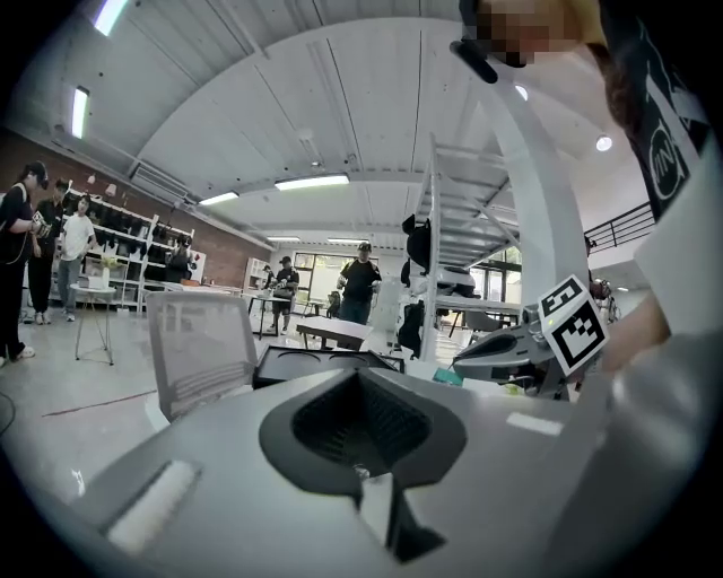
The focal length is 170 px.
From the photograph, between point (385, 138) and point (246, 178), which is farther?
point (246, 178)

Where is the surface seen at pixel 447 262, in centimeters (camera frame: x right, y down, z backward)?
(94.9, -22.5, -163.1)

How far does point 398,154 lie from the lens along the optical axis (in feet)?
6.439

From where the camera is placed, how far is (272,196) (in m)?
3.355

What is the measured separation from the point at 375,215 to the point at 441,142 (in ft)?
7.489

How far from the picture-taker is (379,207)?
3463mm

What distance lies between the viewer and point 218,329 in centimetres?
58.2

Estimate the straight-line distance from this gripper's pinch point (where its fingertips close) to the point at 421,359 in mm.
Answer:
694

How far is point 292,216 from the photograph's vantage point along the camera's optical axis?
4303 mm

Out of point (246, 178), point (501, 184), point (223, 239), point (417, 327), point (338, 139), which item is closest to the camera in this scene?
point (417, 327)

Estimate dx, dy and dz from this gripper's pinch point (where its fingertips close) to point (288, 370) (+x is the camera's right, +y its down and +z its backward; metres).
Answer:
(-0.120, 0.091, -0.144)

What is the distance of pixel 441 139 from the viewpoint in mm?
1557

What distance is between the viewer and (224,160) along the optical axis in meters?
2.098

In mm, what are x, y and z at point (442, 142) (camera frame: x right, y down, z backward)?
(1059, -1745, -1604)

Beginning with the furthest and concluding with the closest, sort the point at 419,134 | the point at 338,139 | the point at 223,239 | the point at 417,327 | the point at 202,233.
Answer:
the point at 223,239 → the point at 202,233 → the point at 338,139 → the point at 419,134 → the point at 417,327

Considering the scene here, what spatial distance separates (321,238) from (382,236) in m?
1.741

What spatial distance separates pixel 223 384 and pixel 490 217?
147.1 cm

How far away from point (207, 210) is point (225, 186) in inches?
61.62

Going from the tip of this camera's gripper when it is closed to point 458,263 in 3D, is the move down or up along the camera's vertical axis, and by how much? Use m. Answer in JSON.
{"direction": "up", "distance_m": 0.267}

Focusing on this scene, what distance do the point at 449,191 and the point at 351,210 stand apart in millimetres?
2909

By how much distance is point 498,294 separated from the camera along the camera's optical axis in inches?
176.62

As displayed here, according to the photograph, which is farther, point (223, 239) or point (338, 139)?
point (223, 239)

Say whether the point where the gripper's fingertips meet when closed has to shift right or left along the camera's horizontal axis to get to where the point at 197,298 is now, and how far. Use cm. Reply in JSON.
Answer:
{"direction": "left", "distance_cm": 62.7}

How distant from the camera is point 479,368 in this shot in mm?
172

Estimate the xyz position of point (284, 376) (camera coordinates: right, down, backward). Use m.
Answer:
(-0.111, 0.143, -0.232)

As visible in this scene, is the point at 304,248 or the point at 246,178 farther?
the point at 304,248

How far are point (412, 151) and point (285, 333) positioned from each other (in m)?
3.965
